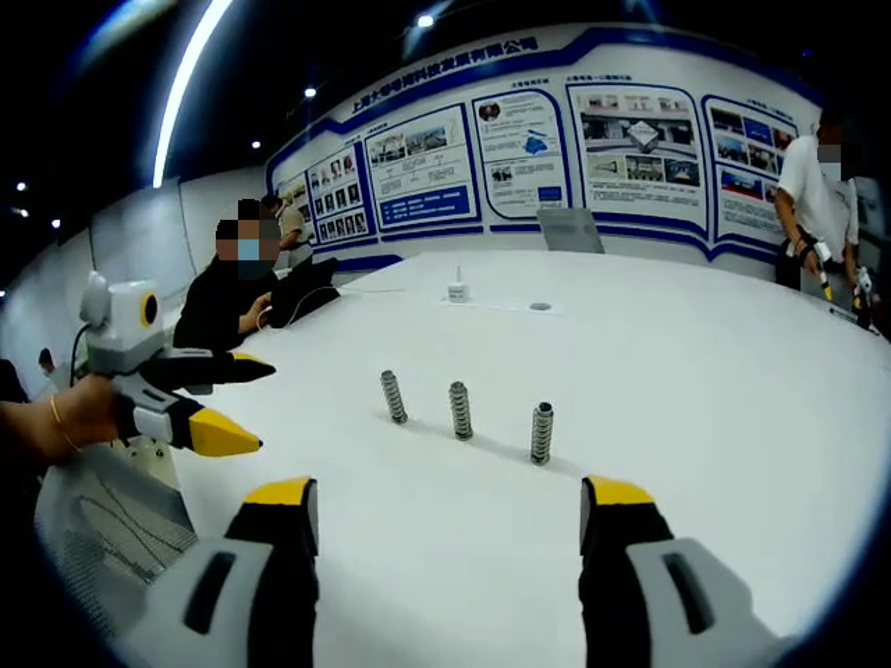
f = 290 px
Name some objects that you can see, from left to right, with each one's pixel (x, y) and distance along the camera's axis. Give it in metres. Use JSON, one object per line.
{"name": "black laptop", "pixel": [306, 287], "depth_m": 0.713}
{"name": "blue white poster", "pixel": [334, 187], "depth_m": 2.879}
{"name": "metal spring", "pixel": [397, 411], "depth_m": 0.290}
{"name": "blue white poster", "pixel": [421, 171], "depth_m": 2.301}
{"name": "metal spring", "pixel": [458, 393], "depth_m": 0.240}
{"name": "small white bottle", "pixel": [458, 292], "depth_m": 0.584}
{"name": "blue white poster", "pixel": [519, 135], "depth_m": 1.738}
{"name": "metal spring", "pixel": [542, 426], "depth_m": 0.204}
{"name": "gray chair", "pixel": [571, 230], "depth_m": 1.358}

